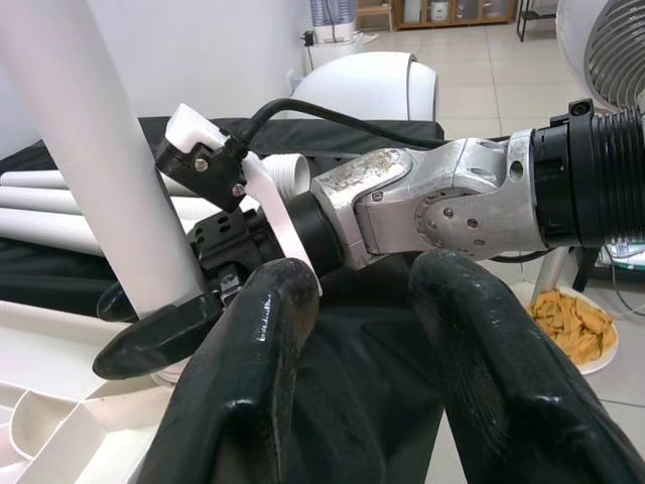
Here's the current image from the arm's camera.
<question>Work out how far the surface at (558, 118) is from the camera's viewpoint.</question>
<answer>Approximately 179 millimeters.</answer>
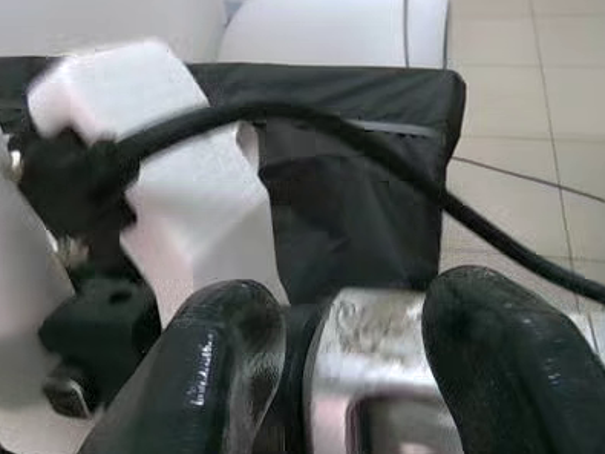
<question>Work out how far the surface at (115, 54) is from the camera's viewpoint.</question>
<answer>Approximately 142 millimeters.</answer>
